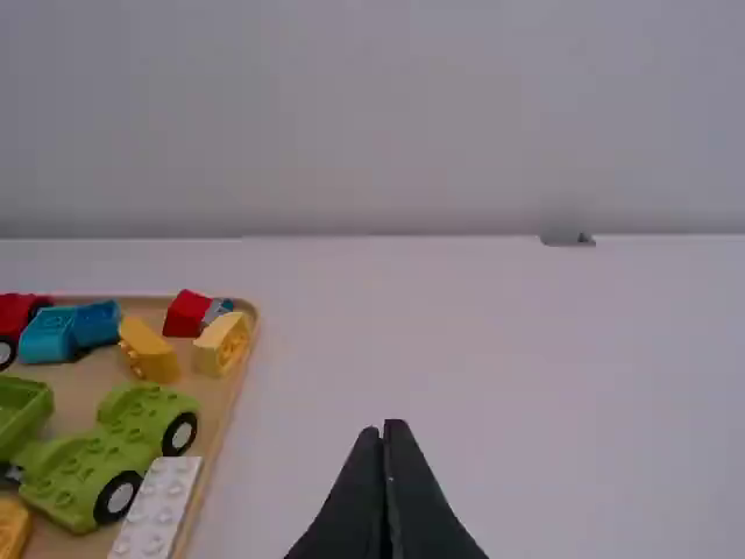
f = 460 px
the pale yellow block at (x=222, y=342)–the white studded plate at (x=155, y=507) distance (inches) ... 4.9
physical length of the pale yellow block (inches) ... 2.3
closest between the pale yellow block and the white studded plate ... white studded plate
